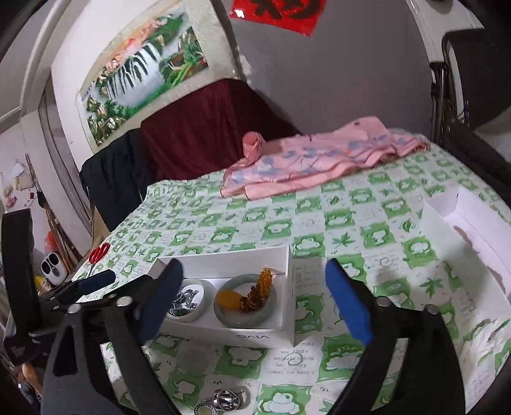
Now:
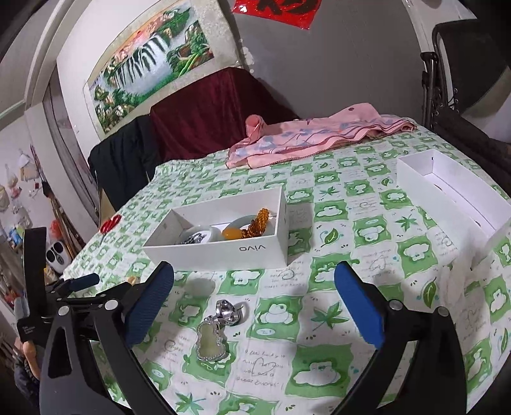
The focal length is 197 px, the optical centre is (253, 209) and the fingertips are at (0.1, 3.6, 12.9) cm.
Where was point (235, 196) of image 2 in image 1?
[232, 251]
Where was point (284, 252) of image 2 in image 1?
[291, 335]
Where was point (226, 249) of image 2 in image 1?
[222, 334]
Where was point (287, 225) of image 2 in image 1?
[295, 292]
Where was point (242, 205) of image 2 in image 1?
[240, 263]
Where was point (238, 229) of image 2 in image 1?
[236, 295]
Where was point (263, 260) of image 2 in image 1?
[266, 344]
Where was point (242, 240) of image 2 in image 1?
[241, 330]
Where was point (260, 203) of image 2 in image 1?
[261, 262]
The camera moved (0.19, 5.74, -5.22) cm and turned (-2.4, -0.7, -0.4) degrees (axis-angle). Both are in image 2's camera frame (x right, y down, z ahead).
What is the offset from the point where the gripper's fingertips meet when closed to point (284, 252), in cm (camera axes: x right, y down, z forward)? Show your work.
In image 1: (291, 335)
Lens distortion: too large to triangulate
Depth ~ 19.7 cm
Right of the camera ~ 3.2 cm
Down from the camera ~ 4.5 cm
From the fingertips = (right, down, depth) - fingertips = (3.2, 4.5, 19.7) - (0.1, 3.6, 12.9) = (3.1, 0.9, 6.8) cm
Would closing now pinch that exact spot? no
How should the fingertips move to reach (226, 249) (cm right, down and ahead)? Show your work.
In image 1: (222, 334)
Lens distortion: too large to triangulate
Depth ~ 19.5 cm
Right of the camera = (x - centre x) * depth / focal length = (226 - 253) * 19.5 / 197 = -2.7 cm
Down from the camera = (y - centre y) * depth / focal length = (249 - 209) * 19.5 / 197 = 4.0 cm
From the fingertips = (right, down, depth) - fingertips = (-2.7, 4.0, 19.5) - (0.1, 3.6, 12.9) = (-2.8, 0.4, 6.6) cm
Would closing now pinch that exact spot? no
